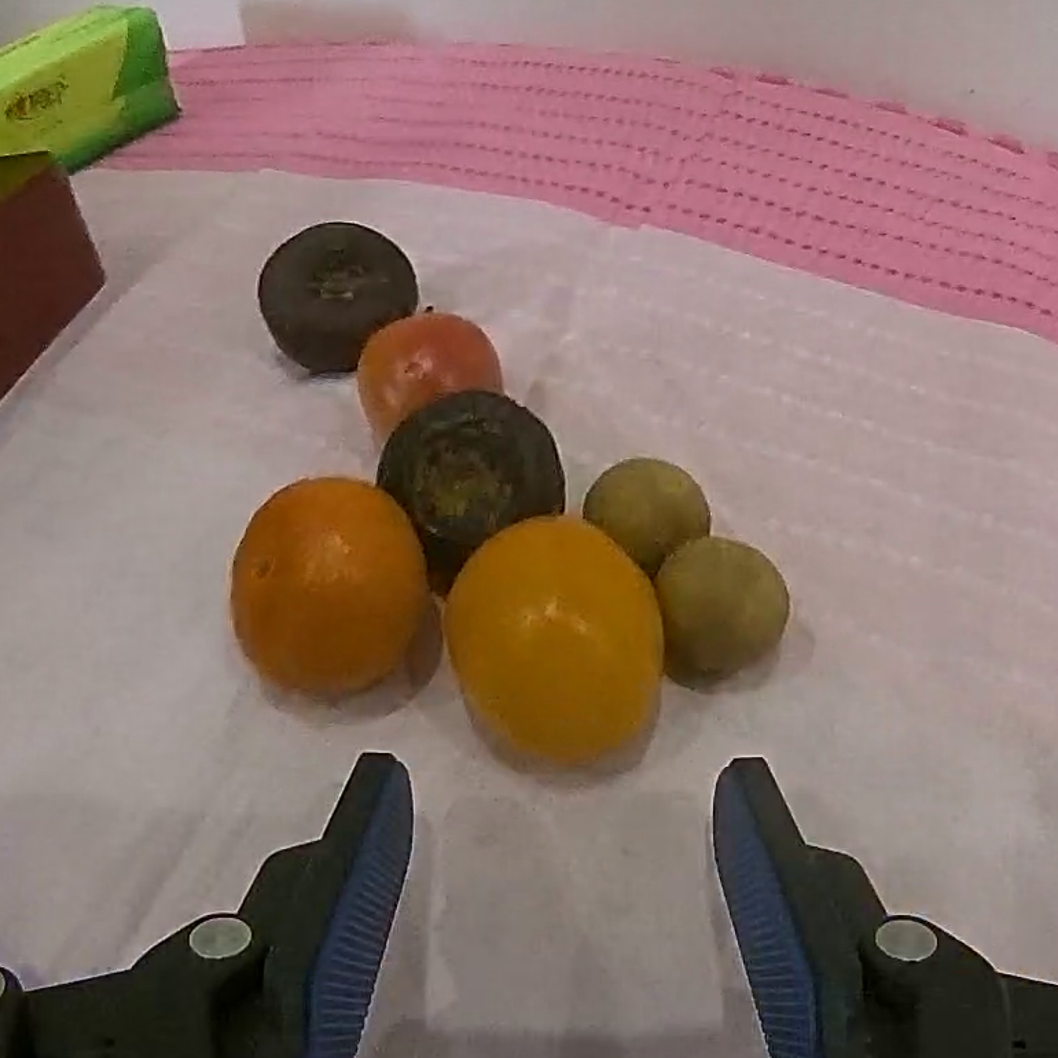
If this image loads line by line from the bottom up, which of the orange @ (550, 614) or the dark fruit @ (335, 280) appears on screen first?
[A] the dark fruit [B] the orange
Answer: B
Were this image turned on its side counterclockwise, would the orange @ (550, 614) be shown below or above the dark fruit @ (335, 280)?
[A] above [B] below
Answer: A
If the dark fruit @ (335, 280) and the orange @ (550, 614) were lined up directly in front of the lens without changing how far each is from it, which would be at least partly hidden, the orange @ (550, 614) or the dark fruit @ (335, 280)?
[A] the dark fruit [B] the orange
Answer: A
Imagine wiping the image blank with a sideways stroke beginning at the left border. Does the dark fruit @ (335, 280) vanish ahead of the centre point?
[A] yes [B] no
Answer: A
